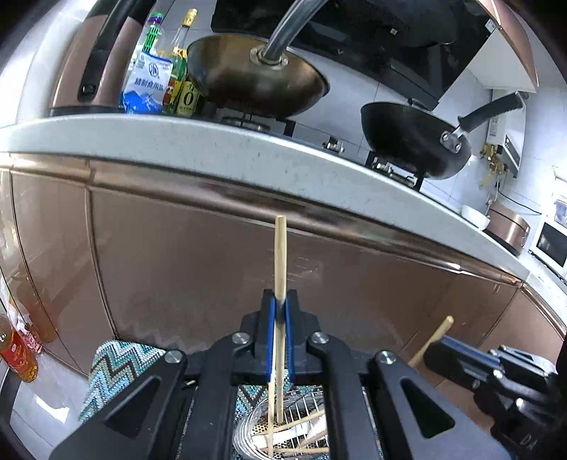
the depth at the chopstick located at (x=279, y=255)?
Around 12.0 cm.
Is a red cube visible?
No.
